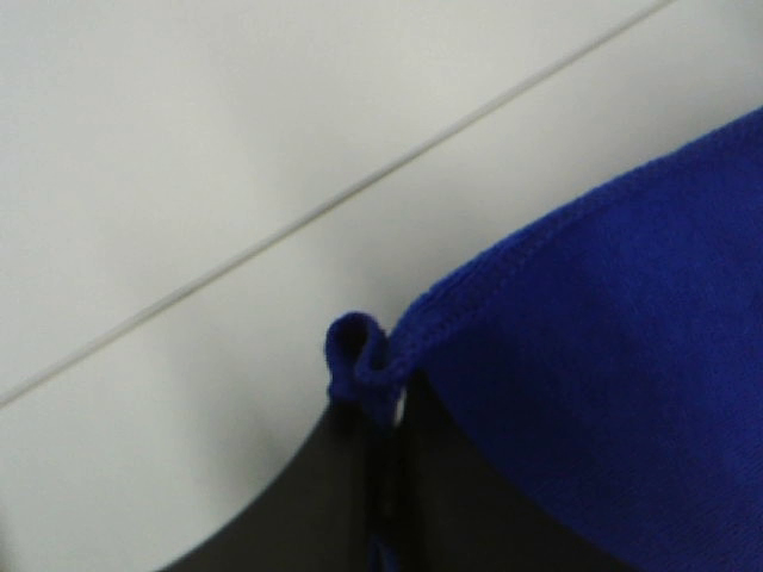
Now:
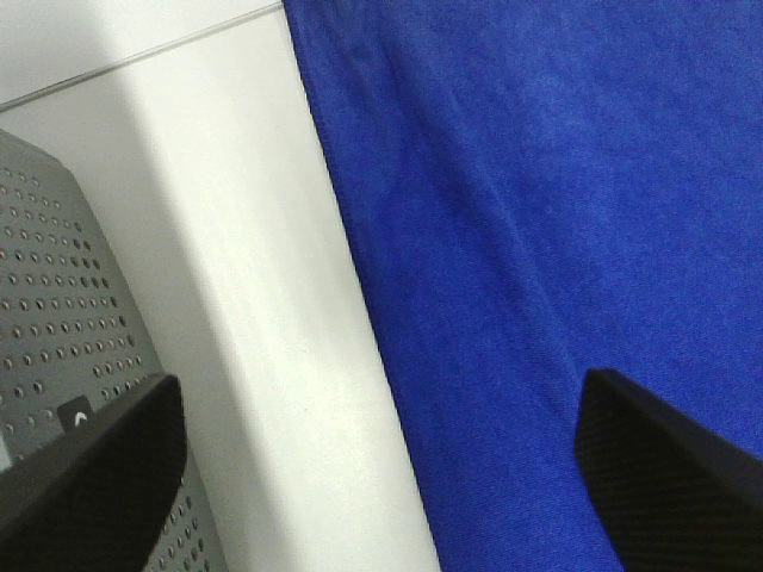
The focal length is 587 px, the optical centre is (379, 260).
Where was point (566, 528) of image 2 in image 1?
out of view
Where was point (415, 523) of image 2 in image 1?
out of view
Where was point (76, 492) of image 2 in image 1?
on the gripper
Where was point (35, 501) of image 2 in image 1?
on the gripper
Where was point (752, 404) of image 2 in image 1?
out of view
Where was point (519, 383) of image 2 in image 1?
out of view
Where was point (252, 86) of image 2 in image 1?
[162, 414]
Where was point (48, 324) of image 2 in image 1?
out of view
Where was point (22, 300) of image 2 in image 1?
out of view
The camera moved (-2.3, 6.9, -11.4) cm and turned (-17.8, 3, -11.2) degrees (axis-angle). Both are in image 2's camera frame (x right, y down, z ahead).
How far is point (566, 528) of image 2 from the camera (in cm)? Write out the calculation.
Same point in image 1: out of view, so can't triangulate
Depth by eye ≈ 31.5 cm
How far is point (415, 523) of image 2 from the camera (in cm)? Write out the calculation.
Same point in image 1: out of view, so can't triangulate
Depth by eye ≈ 31.8 cm
